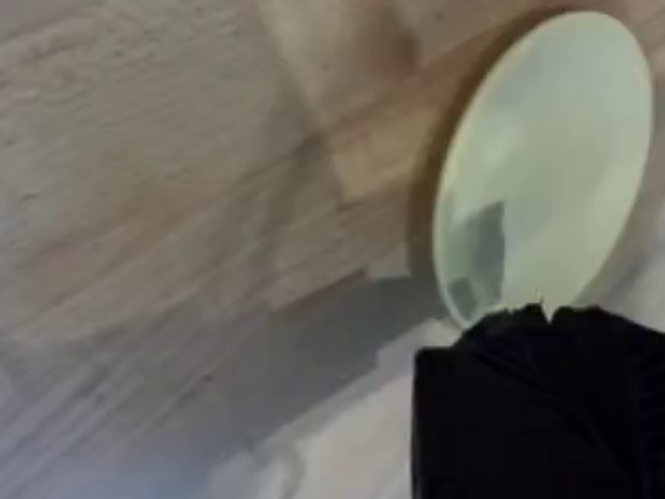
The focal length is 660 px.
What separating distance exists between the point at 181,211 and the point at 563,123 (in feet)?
0.441

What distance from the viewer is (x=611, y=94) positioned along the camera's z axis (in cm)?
22.5

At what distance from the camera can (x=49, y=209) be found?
0.439 ft

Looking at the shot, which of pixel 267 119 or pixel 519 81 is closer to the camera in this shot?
pixel 267 119

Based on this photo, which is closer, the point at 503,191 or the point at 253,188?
the point at 253,188

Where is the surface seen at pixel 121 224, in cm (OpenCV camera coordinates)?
(-4.4, -0.5, 14.3)

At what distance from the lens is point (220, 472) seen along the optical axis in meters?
0.186

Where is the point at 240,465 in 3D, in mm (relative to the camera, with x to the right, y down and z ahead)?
(-26, 62, 189)

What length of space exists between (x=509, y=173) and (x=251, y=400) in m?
0.108

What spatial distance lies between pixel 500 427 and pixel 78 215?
96 millimetres

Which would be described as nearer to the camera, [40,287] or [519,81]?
[40,287]

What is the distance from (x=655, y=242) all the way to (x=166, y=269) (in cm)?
24.6

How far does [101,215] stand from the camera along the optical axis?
0.140 metres

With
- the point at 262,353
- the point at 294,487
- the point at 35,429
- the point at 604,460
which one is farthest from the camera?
the point at 294,487

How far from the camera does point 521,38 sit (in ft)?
0.613

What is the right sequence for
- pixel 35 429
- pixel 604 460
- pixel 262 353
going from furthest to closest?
pixel 262 353 > pixel 35 429 > pixel 604 460

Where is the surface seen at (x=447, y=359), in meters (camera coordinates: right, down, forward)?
(0.028, 0.027, 0.157)

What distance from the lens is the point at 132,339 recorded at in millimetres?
154

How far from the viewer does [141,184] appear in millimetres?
143

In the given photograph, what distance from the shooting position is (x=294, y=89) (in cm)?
15.6

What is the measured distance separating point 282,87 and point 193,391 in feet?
0.259

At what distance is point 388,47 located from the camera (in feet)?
0.553

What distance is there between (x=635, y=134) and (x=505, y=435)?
16.1 cm
